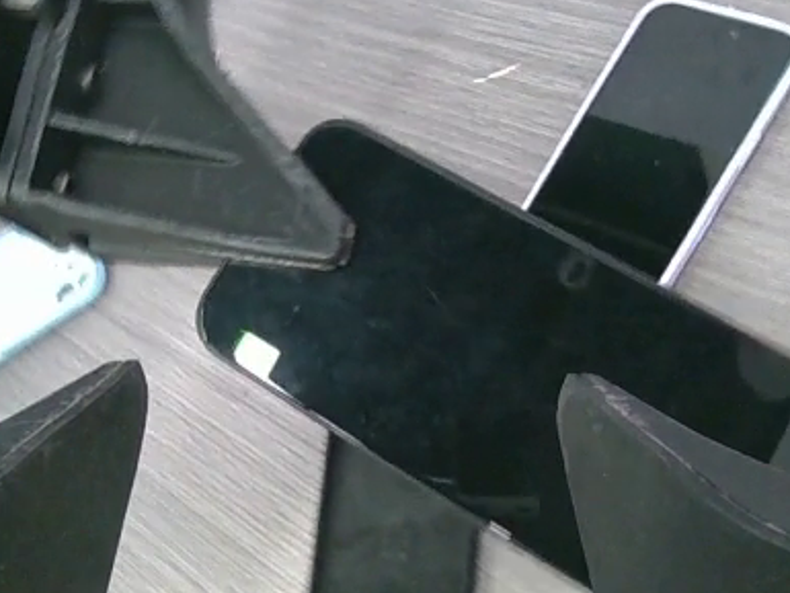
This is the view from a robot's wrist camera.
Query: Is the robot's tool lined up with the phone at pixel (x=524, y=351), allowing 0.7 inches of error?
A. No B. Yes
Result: A. No
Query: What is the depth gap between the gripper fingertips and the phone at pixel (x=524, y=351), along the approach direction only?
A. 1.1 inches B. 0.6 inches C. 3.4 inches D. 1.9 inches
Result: A. 1.1 inches
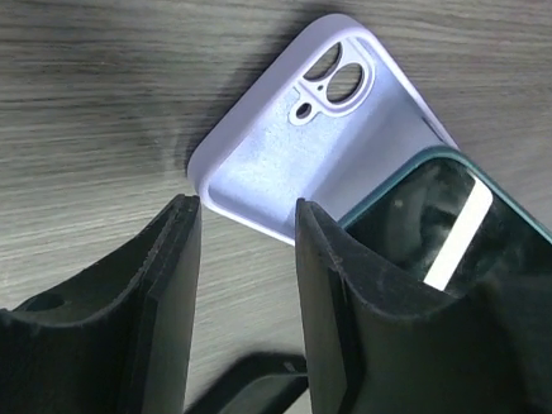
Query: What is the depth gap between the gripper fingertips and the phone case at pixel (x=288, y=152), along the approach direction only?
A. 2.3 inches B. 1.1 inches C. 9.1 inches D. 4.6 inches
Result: B. 1.1 inches
